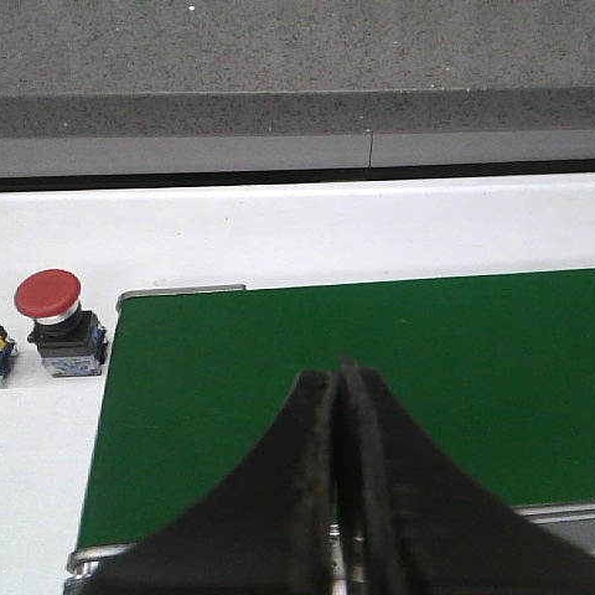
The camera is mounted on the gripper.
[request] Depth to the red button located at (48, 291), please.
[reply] 14.7 inches
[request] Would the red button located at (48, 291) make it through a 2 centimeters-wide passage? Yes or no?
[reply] no
